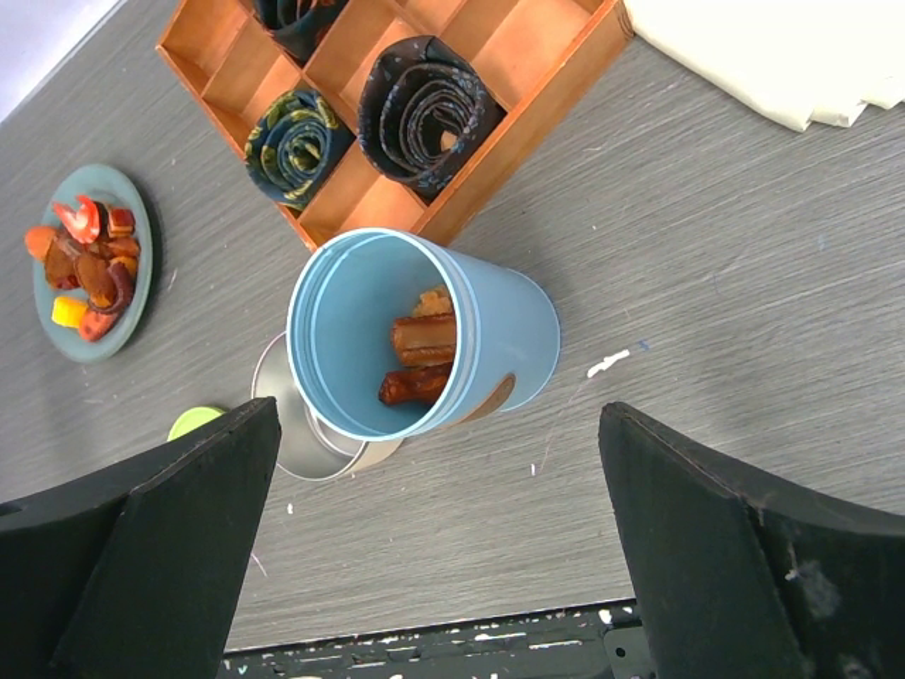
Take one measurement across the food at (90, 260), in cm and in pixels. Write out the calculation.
Real size: about 13.1 cm
Endpoints: (71, 207), (113, 326)
Size in the image = sqrt((113 - 71)^2 + (326 - 207)^2) = 126 px
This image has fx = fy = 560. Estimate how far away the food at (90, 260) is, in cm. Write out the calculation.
Distance from the camera = focal length * real size / size in the image = 560 * 13.1 / 126 = 58.2 cm
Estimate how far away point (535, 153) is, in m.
0.393
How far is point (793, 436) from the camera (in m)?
0.320
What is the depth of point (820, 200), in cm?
31.4
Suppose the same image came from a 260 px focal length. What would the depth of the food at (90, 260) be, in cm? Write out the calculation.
Distance from the camera = focal length * real size / size in the image = 260 * 13.1 / 126 = 27.0 cm
